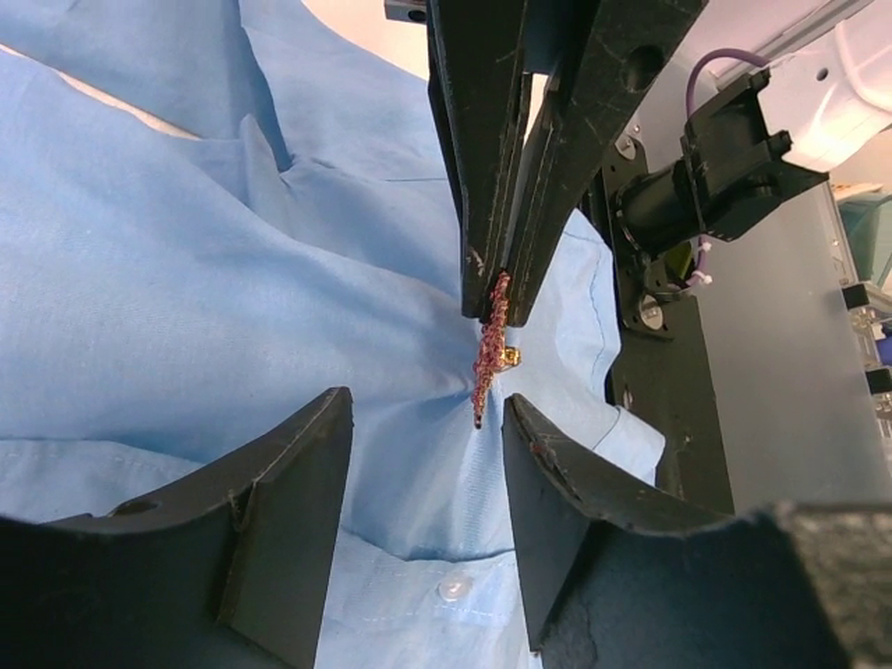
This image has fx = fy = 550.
Which half, bottom or top, does the light blue shirt at <174, 347> occupy after the frame is given a three-quarter turn clockwise?
Answer:
bottom
With the gripper at the image centre, which of its sides is more likely to bump the light blue shirt at <174, 347>, left or right?
Answer:
left
